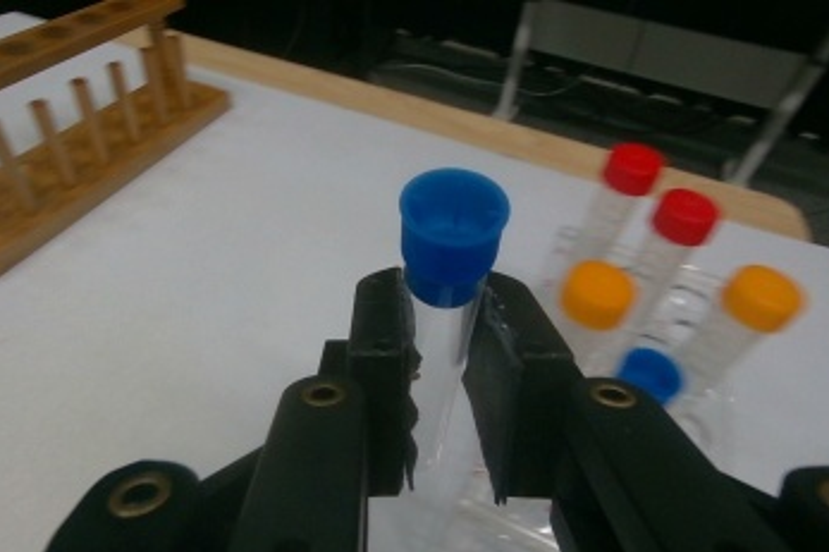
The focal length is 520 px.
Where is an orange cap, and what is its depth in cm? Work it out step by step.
Position in the image: (760, 295)
Edge pixels: (746, 323), (779, 273)
Size in the image = √((779 - 746)² + (323 - 273)²) = 60 px
Real size ≈ 1.9 cm
Depth = focal length · real size / size in the image = 520 · 1.9 / 60 = 16.5 cm
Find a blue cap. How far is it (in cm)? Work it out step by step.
Position in the image: (455, 206)
Edge pixels: (402, 237), (498, 237)
Size in the image = 498 - 402 = 96 px
Real size ≈ 1.3 cm
Depth = focal length · real size / size in the image = 520 · 1.3 / 96 = 7.0 cm
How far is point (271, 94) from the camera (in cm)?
47.3
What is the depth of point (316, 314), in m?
0.30
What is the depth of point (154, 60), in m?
0.36
